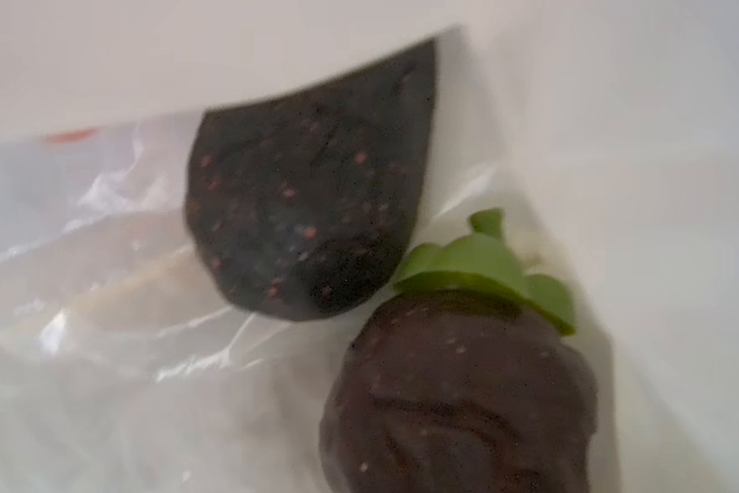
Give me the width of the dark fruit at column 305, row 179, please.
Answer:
Looks like 5.5 centimeters.
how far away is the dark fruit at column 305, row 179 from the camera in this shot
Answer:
11.9 centimeters, roughly.
